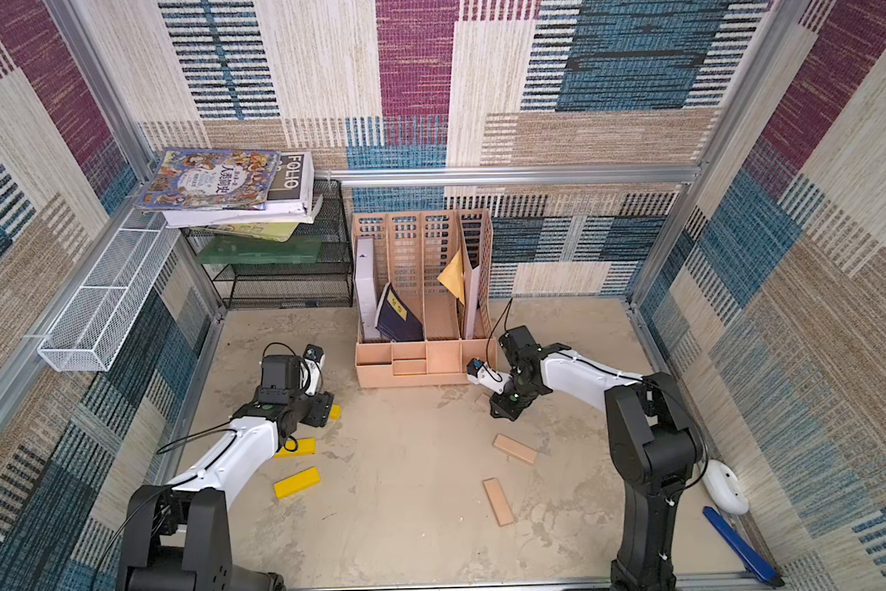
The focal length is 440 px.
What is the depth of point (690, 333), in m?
1.05
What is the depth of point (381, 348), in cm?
101.4
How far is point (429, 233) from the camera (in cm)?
110.5
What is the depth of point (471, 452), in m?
0.94
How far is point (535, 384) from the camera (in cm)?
76.5
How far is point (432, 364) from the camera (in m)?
1.06
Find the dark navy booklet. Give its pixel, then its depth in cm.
(392, 310), 105.3 cm
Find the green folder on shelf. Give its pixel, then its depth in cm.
(303, 249), 106.0 cm
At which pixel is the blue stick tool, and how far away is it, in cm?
(727, 536), 83.9 cm
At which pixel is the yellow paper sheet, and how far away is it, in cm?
(453, 275), 92.3 cm
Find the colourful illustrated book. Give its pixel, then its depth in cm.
(194, 184), 81.9 cm
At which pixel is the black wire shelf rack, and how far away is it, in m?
(310, 263), 0.959 m
